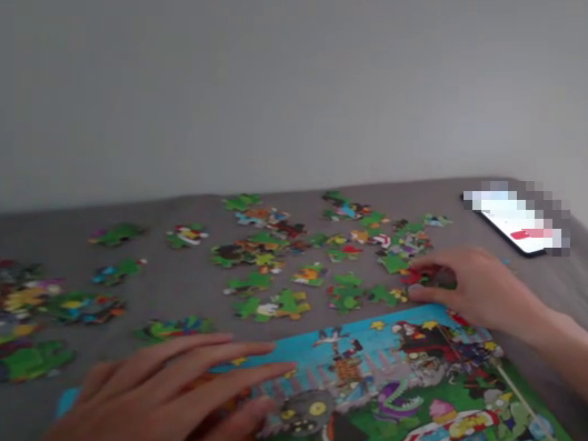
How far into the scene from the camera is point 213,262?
1.251ft

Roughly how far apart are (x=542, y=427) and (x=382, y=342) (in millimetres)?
152

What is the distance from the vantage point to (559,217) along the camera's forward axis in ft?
1.309

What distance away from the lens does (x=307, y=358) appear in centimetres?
27.8

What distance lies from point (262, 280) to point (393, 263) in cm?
12.3

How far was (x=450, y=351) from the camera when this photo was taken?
0.854ft

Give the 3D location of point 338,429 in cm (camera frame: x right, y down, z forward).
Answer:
(2.1, 18.5, 22.3)

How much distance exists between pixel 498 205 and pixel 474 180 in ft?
0.294

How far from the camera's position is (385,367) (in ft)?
0.846

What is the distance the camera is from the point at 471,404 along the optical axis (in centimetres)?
21.5

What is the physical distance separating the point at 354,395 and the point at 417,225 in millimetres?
258

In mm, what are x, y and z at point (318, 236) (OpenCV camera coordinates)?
(24, 21, 407)

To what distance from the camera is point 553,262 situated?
333mm

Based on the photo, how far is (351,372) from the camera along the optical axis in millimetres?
260

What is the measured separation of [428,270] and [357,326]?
94 millimetres

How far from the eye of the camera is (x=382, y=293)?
0.330m

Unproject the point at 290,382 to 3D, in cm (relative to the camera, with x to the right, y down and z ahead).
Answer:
(-0.8, 15.5, 26.1)
